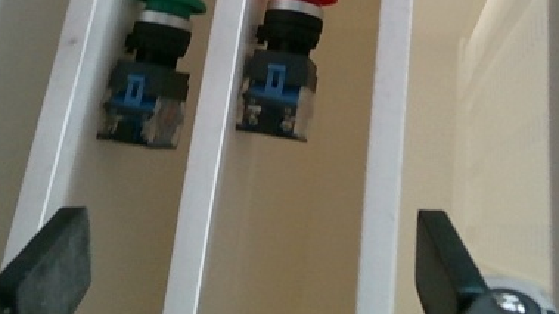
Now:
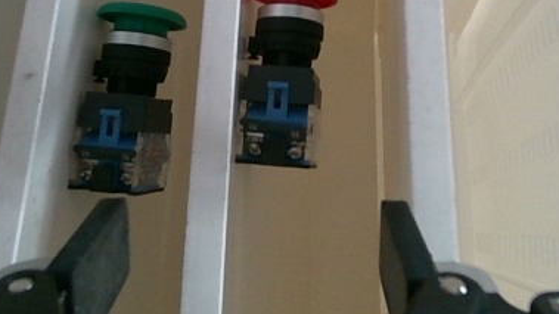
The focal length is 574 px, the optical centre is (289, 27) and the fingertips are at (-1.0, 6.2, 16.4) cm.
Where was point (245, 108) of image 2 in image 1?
[248, 84]
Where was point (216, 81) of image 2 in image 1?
[221, 60]
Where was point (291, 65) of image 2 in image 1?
[290, 52]
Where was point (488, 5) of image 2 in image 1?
[489, 13]
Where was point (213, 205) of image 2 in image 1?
[209, 164]
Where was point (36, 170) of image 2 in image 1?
[72, 118]
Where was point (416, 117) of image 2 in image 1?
[377, 100]
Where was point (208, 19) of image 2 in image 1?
[219, 9]
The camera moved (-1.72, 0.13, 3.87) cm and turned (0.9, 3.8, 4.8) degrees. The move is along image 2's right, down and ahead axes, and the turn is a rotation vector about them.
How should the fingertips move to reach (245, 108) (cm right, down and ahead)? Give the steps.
Match in image 1: (248, 84)
Lens distortion: small
Without the rotation = (248, 84) rotated by (-0.9, -3.8, -4.8) degrees = (215, 98)
Parallax in x = 215 - 245 = -30 px
Pixels from centre = 215 - 289 = -74 px
Depth = (focal length × move right - pixels from centre × move ahead) / parallax = (574 × (-1.72) - (-74) × 3.87) / (-30) = (-987.28 - (-286.38)) / (-30) = -700.9 / (-30) = 23.4 cm
Right of the camera = (x - centre x) × depth / focal length = (245 - 289) × 23.4 / 574 = -1.8 cm
Down from the camera = (y - centre y) × depth / focal length = (108 - 27) × 23.4 / 574 = 3.3 cm
Offset = (right, down, depth) - fingertips = (-1.8, 3.3, 23.4) - (-1.0, 6.2, 16.4) = (-0.8, -2.9, 7.0) cm
Between the fingers? no
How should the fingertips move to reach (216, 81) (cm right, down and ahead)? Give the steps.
Match in image 1: (221, 60)
Lens distortion: small
Without the rotation = (221, 60) rotated by (-0.9, -3.8, -4.8) degrees = (185, 77)
Parallax in x = 185 - 216 = -31 px
Pixels from centre = 185 - 289 = -104 px
Depth = (focal length × move right - pixels from centre × move ahead) / parallax = (574 × (-1.72) - (-104) × 3.87) / (-31) = (-987.28 - (-402.48)) / (-31) = -584.8 / (-31) = 18.9 cm
Right of the camera = (x - centre x) × depth / focal length = (216 - 289) × 18.9 / 574 = -2.4 cm
Down from the camera = (y - centre y) × depth / focal length = (81 - 27) × 18.9 / 574 = 1.8 cm
Offset = (right, down, depth) - fingertips = (-2.4, 1.8, 18.9) - (-1.0, 6.2, 16.4) = (-1.4, -4.4, 2.5) cm
Between the fingers? no
